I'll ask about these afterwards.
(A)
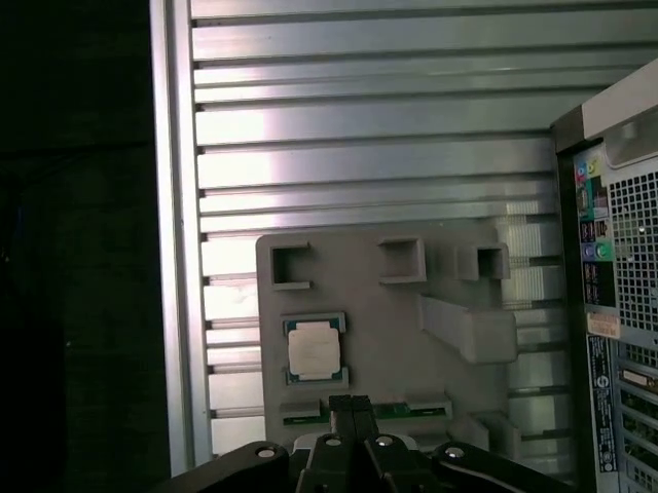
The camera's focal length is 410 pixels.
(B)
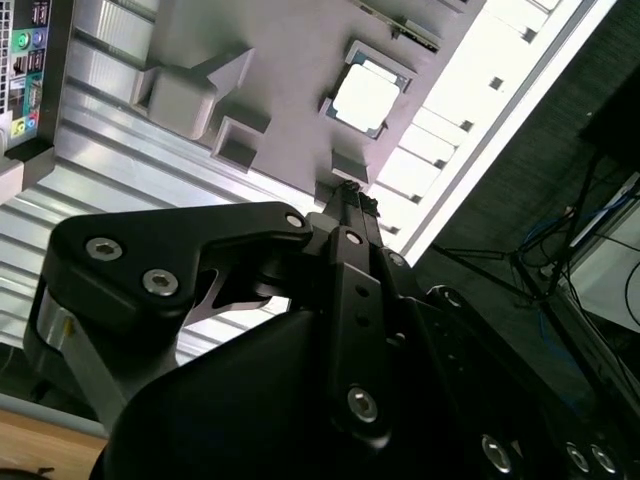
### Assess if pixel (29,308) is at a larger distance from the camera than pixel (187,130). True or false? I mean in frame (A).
true

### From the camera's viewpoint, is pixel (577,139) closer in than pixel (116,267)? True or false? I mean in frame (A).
true

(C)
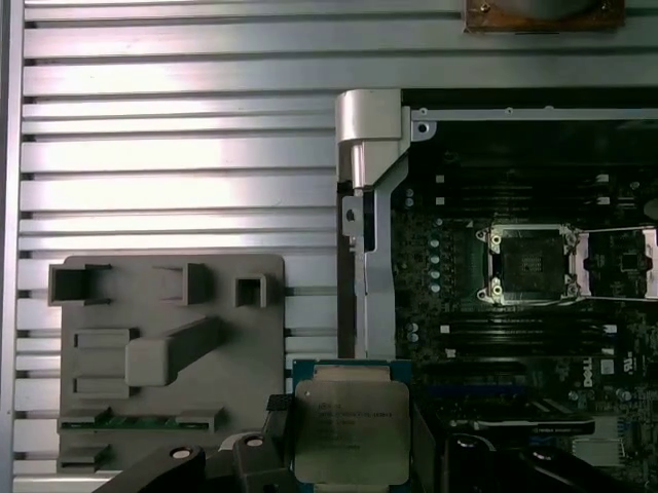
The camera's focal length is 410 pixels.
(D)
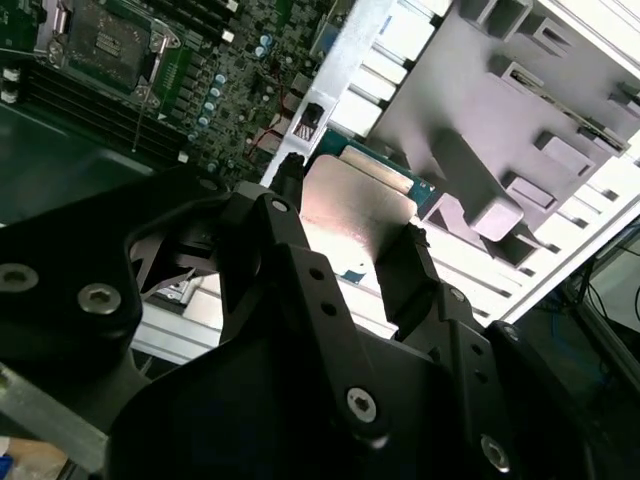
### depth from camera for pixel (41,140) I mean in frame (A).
~119.8 centimetres

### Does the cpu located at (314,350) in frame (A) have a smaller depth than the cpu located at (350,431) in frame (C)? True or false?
false

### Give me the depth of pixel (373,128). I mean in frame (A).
~37.6 centimetres

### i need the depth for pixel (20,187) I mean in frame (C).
~41.3 centimetres

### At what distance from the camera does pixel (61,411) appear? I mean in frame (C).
~39.2 centimetres

